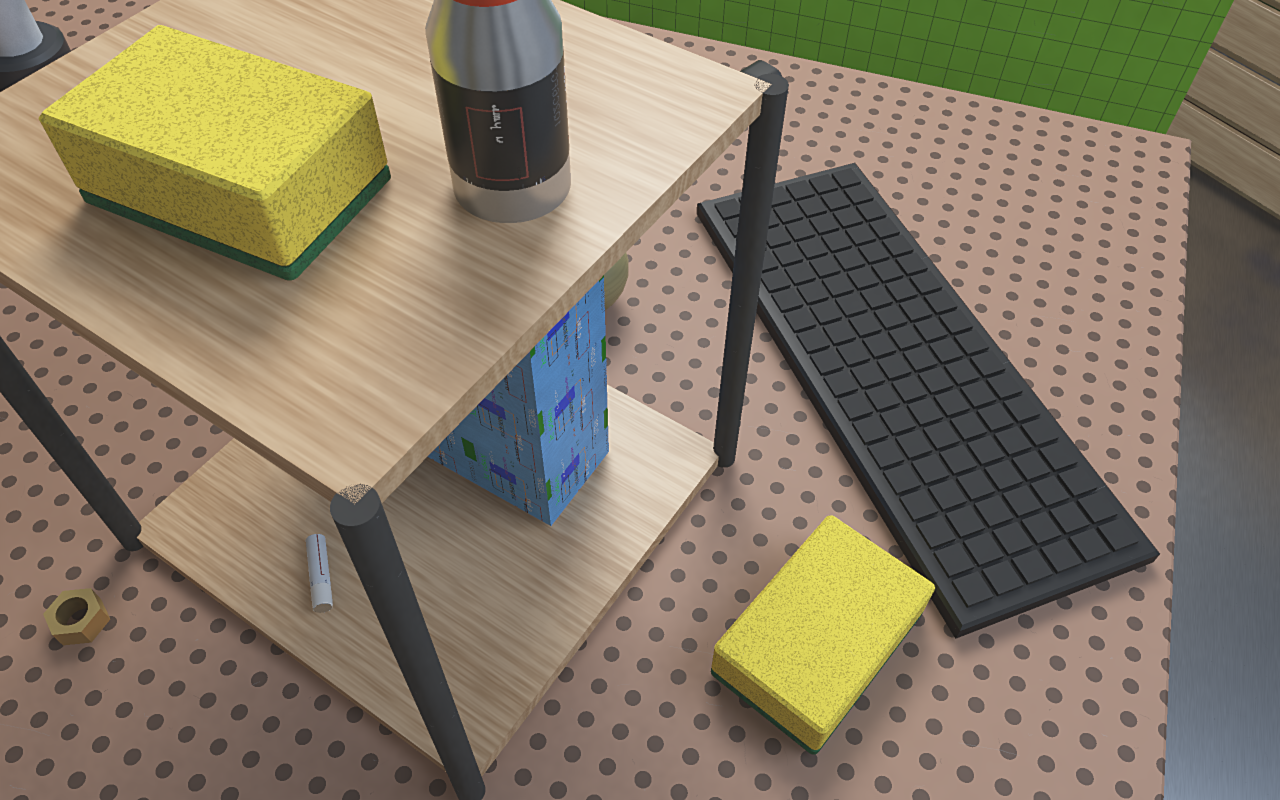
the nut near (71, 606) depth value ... 21.9 inches.
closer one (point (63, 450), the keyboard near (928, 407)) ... Point (63, 450).
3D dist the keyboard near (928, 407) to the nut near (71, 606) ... 19.8 inches.
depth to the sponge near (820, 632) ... 20.6 inches.
